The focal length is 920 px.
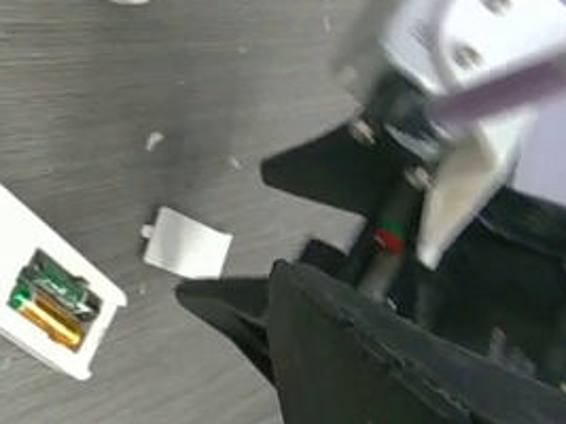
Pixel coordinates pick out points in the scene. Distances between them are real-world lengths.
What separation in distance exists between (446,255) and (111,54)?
0.434ft

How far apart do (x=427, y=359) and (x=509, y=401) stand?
0.01m

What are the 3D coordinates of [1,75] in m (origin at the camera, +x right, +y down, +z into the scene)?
(-0.089, -0.043, 0.279)

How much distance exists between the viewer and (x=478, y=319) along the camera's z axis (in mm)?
294

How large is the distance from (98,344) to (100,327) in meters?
0.04

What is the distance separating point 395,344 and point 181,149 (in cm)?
27.9

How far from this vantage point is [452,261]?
294 mm

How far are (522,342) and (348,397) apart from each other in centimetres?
18.4

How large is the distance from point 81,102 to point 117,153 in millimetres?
32

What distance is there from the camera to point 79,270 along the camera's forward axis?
306mm

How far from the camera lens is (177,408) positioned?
16.71 inches

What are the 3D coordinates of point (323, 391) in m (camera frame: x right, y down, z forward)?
(0.004, 0.023, 0.125)

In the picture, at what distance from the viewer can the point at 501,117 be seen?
0.764 feet

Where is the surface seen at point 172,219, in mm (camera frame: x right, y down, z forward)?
(-47, 3, 382)

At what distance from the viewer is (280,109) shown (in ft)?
1.47

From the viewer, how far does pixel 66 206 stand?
0.32 m

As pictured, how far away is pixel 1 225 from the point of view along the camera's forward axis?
10.47 inches

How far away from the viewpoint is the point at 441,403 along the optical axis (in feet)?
0.30
